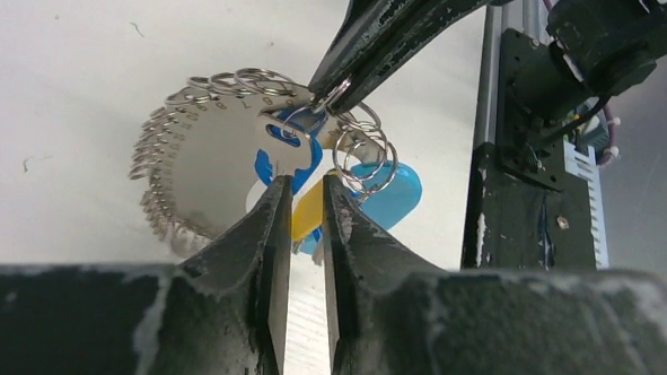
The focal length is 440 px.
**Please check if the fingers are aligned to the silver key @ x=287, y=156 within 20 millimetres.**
Yes

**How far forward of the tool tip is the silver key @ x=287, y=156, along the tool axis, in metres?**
0.014

